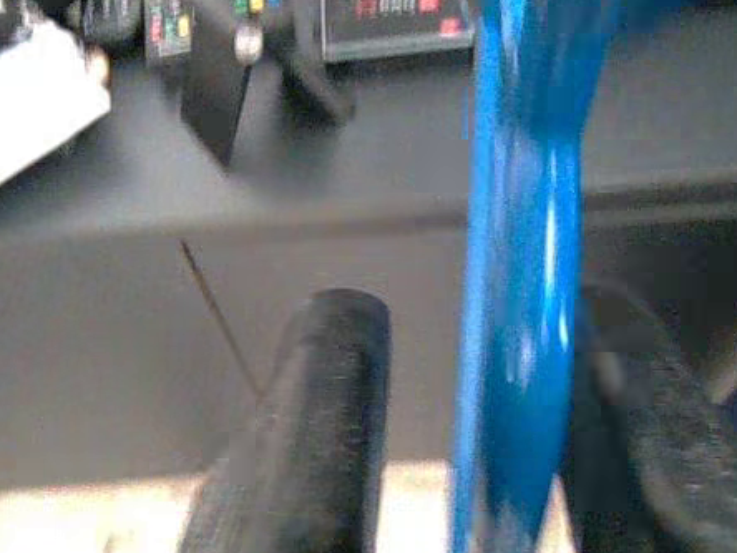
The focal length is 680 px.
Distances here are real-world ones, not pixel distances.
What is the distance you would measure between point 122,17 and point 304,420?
1.467 feet

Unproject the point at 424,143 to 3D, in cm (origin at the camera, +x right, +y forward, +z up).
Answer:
(3.1, 36.9, 7.3)

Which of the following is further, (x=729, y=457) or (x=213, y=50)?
(x=213, y=50)

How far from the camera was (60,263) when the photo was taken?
0.381 metres

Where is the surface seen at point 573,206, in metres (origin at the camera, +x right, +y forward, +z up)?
(0.022, 0.072, 0.008)

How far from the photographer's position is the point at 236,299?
1.362ft

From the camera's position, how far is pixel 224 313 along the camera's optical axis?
1.400 ft

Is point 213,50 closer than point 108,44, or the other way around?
point 213,50

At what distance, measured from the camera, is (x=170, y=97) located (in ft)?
1.351

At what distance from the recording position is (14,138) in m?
0.362

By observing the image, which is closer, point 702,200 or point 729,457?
point 729,457

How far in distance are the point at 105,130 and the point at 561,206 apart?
37.7 centimetres

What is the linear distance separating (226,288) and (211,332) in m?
0.052

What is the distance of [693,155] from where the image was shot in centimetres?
33.9

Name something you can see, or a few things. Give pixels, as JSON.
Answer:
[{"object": "blue hanger", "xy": [523, 374]}]

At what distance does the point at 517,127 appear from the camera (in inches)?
2.94

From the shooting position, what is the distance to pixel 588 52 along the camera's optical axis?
2.56 inches

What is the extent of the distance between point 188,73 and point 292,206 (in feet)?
0.331
